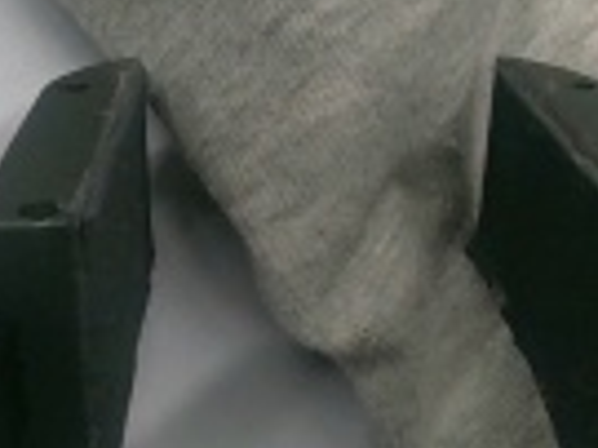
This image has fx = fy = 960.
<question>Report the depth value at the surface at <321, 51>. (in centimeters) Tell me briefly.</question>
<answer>The z-distance from the camera to the surface at <321, 51> is 10cm.</answer>
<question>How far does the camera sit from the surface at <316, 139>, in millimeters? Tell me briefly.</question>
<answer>The camera is separated from the surface at <316, 139> by 102mm.</answer>
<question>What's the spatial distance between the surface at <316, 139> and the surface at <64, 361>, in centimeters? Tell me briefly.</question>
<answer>Measured in 3D, the distance from the surface at <316, 139> to the surface at <64, 361> is 4cm.</answer>
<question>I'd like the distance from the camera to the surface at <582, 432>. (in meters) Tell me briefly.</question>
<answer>From where the picture was taken, the surface at <582, 432> is about 0.09m away.</answer>
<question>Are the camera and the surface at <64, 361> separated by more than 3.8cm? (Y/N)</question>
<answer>Y</answer>
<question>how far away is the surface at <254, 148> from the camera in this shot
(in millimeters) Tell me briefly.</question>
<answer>From where the picture was taken, the surface at <254, 148> is about 101mm away.</answer>
